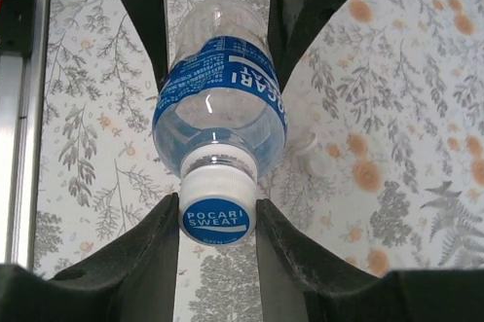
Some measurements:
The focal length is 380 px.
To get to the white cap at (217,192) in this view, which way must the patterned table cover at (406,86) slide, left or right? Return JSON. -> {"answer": "left"}
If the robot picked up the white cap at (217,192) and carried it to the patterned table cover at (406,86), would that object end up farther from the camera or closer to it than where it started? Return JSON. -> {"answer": "farther"}
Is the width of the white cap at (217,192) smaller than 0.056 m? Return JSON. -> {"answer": true}
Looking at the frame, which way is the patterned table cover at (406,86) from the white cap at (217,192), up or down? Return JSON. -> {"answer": "up"}
